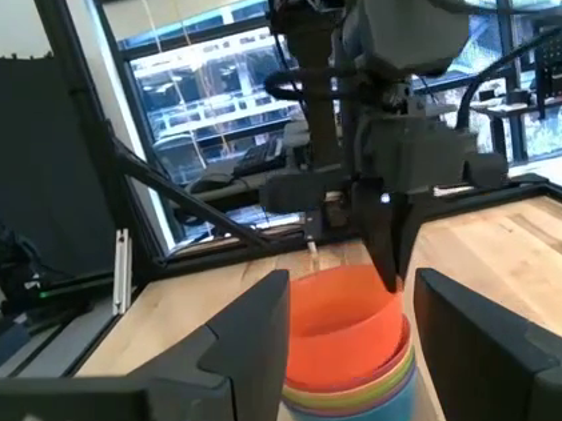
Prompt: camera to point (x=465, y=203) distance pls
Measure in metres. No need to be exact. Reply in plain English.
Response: Roughly 0.8 metres.

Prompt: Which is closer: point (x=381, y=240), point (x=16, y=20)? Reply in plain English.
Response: Point (x=381, y=240) is closer.

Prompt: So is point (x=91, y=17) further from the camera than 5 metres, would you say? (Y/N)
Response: N

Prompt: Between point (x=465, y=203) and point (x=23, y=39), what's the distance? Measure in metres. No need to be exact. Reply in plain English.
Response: It comes to 3.7 metres.

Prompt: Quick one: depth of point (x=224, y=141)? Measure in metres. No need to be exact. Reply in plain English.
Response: Its depth is about 3.7 metres.

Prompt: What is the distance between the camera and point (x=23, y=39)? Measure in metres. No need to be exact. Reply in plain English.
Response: Roughly 3.4 metres from the viewpoint.

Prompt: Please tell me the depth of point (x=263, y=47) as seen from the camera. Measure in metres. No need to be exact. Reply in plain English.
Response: Estimated at 3.5 metres.

